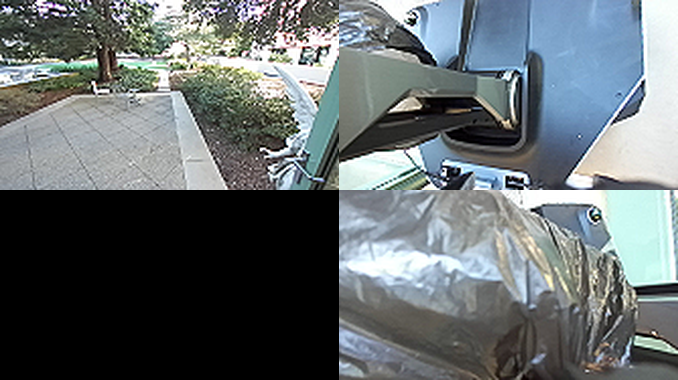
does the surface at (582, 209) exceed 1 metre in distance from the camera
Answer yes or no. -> No
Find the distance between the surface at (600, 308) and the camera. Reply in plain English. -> Maybe 0.141 metres.
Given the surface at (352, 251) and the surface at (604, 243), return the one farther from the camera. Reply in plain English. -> The surface at (604, 243) is further away.
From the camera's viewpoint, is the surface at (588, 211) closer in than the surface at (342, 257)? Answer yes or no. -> No
